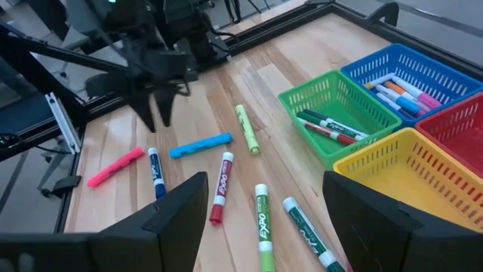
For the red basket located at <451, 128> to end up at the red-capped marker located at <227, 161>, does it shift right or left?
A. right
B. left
B. left
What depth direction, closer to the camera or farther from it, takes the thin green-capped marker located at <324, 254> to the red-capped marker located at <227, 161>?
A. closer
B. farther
B. farther
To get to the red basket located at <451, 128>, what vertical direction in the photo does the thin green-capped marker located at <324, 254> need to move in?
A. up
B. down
A. up
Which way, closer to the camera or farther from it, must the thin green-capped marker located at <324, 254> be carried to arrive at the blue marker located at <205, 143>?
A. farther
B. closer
A. farther
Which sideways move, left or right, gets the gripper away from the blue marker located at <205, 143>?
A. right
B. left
A. right
